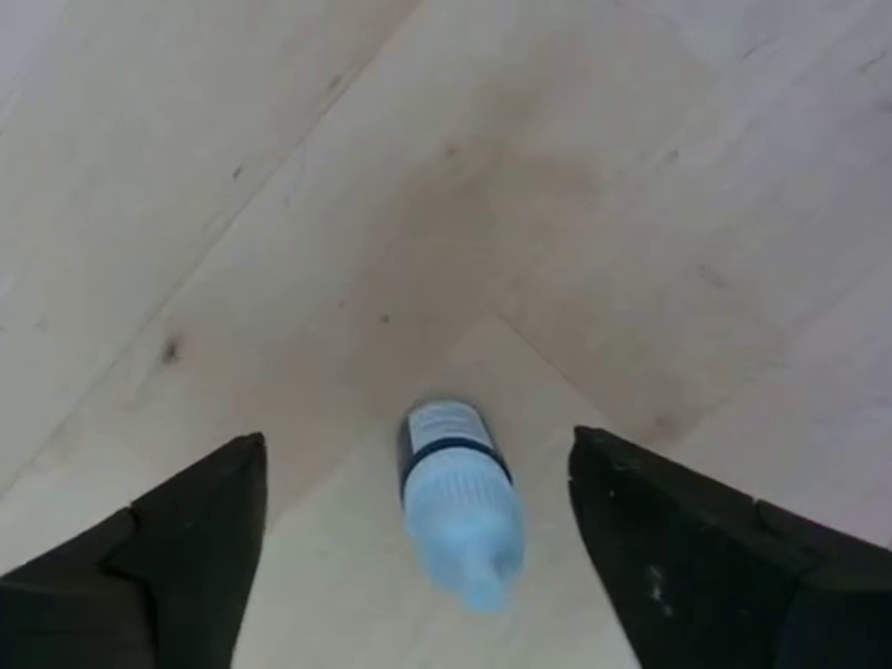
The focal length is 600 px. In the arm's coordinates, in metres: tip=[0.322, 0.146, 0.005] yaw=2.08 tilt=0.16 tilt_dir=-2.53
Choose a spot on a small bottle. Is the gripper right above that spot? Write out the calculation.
Small bottle: pixel (461, 510)
Where the gripper would land: (413, 445)
Gap right in the image ≈ 0.005 m
Gap up in the image ≈ -0.002 m
Image right, in the arm's axes = (cos(yaw), sin(yaw)) = (cos(2.08), sin(2.08)) = (-0.487, 0.873)
Image up, in the arm's axes = (-sin(yaw), cos(yaw)) = (-0.873, -0.487)
Move = gap right * image right + gap up * image up = 0.005 * (-0.487, 0.873) + (-0.002) * (-0.873, -0.487) = (-0.001, 0.005) m
Target = tip + move = (0.322, 0.146) + (-0.001, 0.005) = (0.321, 0.151) m
Distance to move = sqrt((-0.001)^2 + 0.005^2) = 0.005 m
Lined up (within 0.02 m)? 0.005 < 0.02, so yes
